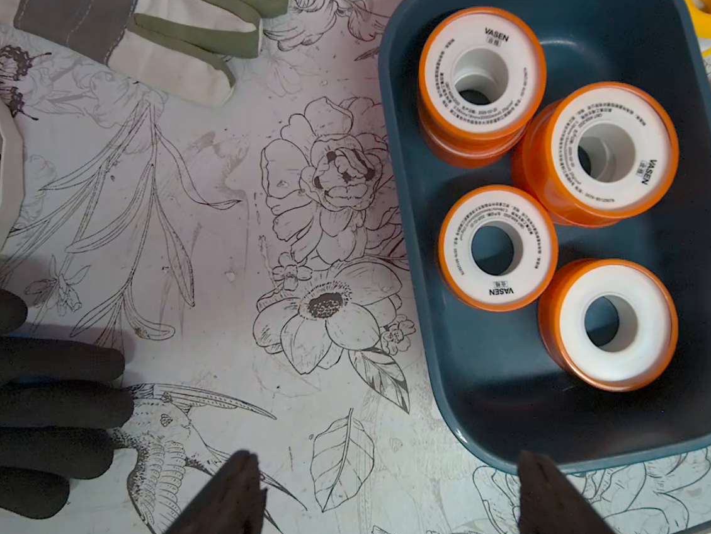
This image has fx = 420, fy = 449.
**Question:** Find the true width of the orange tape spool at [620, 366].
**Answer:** about 0.076 m

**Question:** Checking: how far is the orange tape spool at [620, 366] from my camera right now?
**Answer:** about 0.240 m

